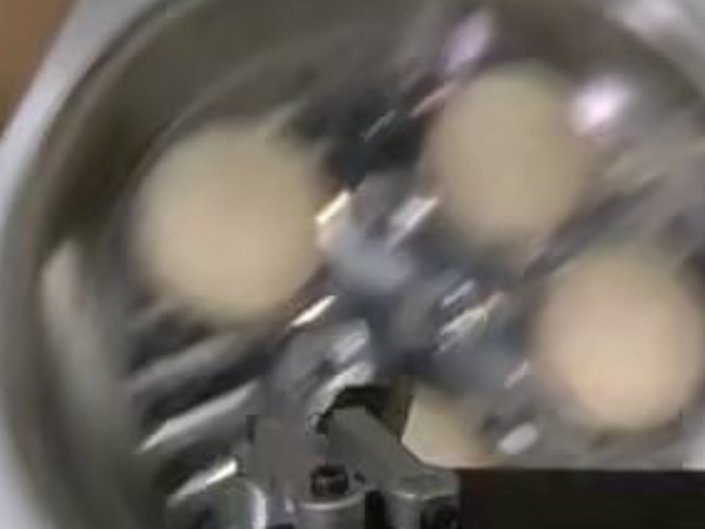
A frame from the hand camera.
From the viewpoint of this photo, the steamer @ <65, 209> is 0.318 m away.
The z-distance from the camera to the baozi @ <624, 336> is 0.311 m.
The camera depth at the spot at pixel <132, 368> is 0.340 m.
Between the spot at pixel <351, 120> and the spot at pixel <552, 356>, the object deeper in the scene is the spot at pixel <351, 120>.
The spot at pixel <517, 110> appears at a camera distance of 0.353 m.
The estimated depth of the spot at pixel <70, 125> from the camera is 0.308 m.
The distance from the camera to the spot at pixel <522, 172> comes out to 0.349 m.
